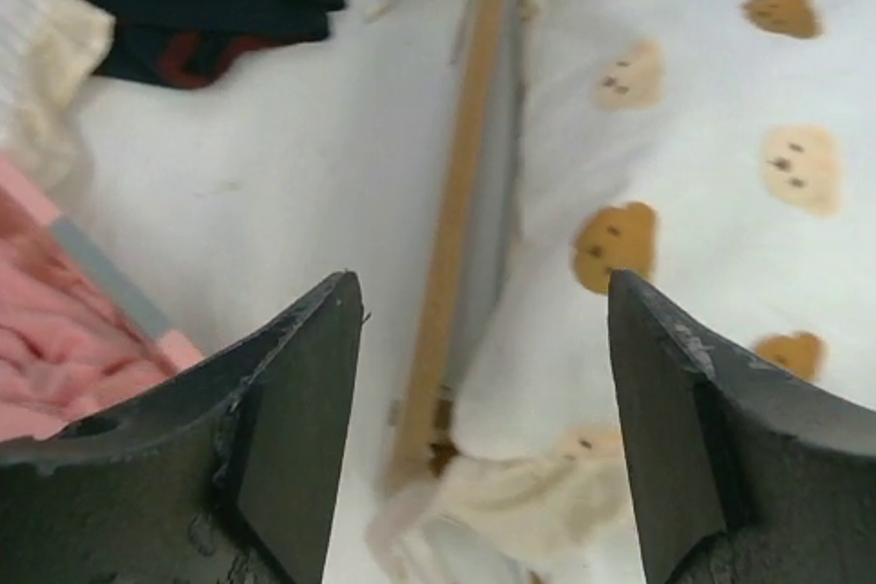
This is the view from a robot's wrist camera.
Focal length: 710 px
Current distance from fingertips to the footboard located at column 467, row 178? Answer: Around 17.5 centimeters.
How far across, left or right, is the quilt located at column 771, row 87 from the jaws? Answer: Right: 12.0 centimeters.
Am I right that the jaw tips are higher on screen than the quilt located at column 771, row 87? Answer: No.
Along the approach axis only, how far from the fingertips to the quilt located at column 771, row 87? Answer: Around 13.9 centimeters.
